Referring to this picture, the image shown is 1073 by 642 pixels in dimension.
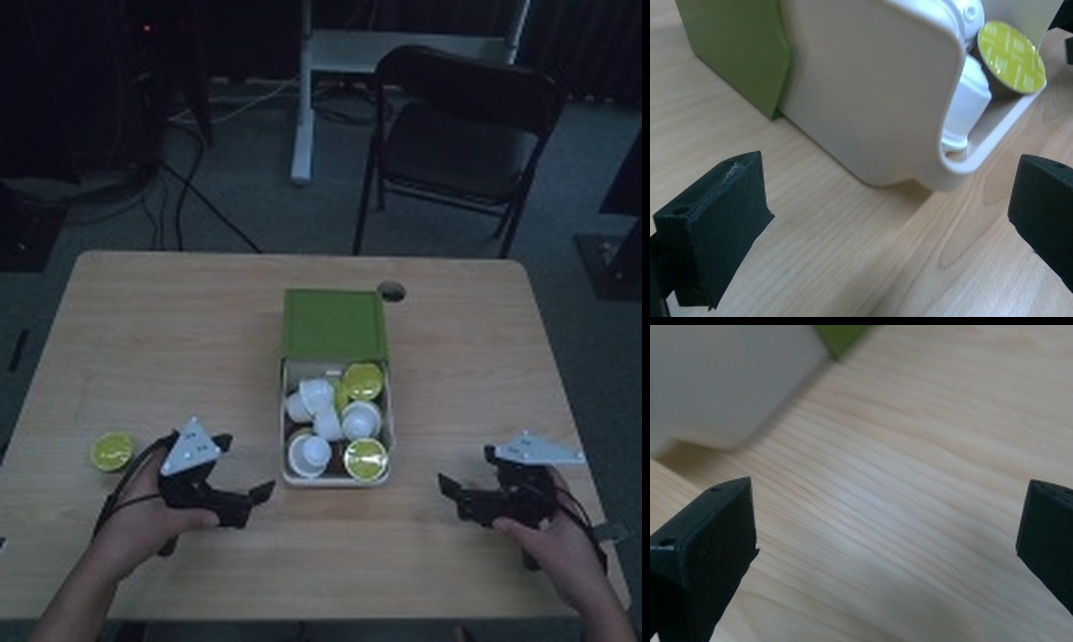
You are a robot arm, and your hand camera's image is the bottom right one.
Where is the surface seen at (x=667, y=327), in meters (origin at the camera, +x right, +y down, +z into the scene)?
(-0.073, -0.059, 0.121)

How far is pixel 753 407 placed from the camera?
17.8 centimetres

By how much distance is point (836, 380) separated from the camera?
213mm

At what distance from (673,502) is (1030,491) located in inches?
6.44

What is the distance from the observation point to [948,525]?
14.8 centimetres

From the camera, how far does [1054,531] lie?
0.078 meters

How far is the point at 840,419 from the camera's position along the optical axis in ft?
0.629

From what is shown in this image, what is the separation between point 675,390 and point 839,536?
94 mm

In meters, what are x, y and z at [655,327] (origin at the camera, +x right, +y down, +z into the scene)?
(-0.076, -0.057, 0.117)

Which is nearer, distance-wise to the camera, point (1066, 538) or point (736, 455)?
point (1066, 538)

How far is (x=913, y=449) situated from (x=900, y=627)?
0.088 meters

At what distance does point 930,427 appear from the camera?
0.182 meters

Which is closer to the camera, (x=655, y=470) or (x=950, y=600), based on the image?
(x=950, y=600)

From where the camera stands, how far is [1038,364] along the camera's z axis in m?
0.204

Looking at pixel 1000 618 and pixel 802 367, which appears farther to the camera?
pixel 802 367

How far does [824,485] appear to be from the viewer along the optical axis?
0.166 m

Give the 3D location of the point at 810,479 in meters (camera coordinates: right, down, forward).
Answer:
(-0.026, -0.002, 0.168)

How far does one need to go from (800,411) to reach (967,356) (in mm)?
115

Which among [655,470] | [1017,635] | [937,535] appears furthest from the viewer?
[655,470]

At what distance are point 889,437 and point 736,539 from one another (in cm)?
12.0

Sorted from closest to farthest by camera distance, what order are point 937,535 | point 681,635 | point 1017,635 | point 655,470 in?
point 681,635
point 1017,635
point 937,535
point 655,470

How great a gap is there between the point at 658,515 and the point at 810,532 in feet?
0.265

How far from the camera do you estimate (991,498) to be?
0.154m
